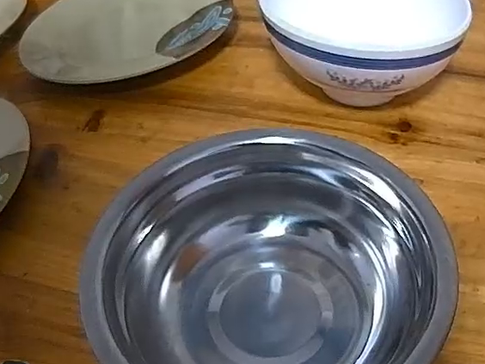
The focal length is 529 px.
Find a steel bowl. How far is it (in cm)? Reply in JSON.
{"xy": [271, 283], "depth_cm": 21.1}
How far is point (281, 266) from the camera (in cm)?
21.5
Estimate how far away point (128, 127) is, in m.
0.285
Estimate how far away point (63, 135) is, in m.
0.286
